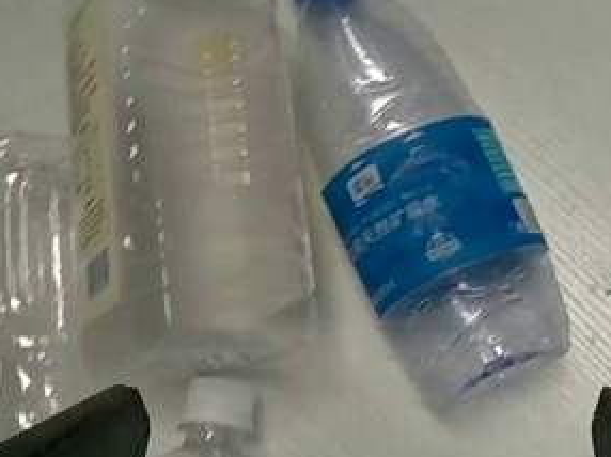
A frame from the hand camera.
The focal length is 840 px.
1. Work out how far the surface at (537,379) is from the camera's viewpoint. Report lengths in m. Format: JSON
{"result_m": 0.355}
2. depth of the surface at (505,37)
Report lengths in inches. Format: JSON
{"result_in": 15.9}
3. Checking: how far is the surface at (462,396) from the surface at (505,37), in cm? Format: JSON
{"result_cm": 17.7}
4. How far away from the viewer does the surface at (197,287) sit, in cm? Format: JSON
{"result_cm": 32.3}
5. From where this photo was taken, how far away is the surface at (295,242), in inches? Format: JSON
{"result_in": 13.8}
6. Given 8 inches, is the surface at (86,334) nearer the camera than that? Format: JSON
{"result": false}
